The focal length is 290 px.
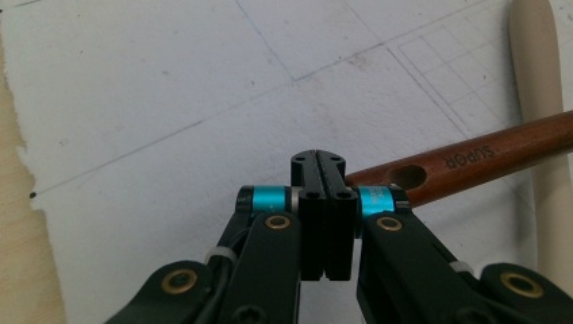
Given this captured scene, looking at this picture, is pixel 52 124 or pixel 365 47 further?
pixel 365 47

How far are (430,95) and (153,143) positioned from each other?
155 mm

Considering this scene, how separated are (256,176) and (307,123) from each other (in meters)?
0.040

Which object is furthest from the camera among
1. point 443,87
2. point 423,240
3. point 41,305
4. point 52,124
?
point 443,87

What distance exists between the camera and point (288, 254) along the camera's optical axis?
0.061 meters

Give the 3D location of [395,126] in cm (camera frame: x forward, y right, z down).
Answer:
(15.9, 5.9, -1.9)

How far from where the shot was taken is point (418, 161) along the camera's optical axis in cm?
9.3

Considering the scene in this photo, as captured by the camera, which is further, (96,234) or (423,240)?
(96,234)

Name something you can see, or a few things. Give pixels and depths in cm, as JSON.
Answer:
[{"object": "brown wooden handle", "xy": [473, 162], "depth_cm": 11.0}]

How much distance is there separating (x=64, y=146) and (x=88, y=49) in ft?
0.208

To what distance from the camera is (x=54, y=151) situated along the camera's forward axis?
14.5cm

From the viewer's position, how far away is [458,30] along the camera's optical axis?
19.1cm

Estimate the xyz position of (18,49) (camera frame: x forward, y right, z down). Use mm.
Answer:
(168, -155, -65)

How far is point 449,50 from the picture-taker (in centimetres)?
18.3

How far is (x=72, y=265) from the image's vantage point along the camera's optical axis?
0.126 meters

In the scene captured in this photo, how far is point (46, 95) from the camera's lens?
0.157m

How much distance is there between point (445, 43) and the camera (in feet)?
0.608

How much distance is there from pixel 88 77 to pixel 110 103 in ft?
0.075
